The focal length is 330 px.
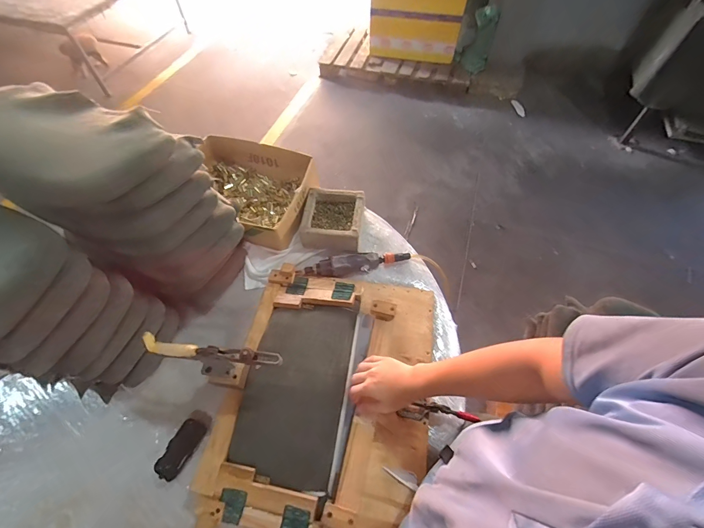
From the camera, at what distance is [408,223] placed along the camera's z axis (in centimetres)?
208.9

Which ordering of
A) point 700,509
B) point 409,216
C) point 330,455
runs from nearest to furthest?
point 700,509
point 330,455
point 409,216

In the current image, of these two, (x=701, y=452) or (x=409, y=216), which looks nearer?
(x=701, y=452)

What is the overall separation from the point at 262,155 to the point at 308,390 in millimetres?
756

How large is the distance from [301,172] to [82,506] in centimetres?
93.9

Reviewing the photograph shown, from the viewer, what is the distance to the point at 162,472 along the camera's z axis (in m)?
0.66

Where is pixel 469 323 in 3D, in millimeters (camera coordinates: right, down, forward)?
(587, 299, 1668)

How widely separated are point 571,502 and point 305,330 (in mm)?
599

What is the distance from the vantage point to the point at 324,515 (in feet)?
1.87

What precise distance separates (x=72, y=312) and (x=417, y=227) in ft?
5.76

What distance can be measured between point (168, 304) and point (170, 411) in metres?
0.24

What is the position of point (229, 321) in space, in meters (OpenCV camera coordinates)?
(-0.318, 0.149, 0.871)

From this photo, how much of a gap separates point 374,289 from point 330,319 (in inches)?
6.52

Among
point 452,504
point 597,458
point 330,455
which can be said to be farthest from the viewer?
point 330,455

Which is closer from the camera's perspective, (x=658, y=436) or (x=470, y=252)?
(x=658, y=436)

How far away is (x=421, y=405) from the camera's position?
69.3 centimetres

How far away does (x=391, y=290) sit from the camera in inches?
34.30

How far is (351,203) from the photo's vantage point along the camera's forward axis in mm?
982

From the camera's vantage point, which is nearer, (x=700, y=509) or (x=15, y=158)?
(x=700, y=509)

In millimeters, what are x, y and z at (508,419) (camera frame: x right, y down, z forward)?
(235, 233, 502)

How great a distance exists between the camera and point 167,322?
77.9 centimetres

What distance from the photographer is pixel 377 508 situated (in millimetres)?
620

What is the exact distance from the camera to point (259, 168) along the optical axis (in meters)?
1.10
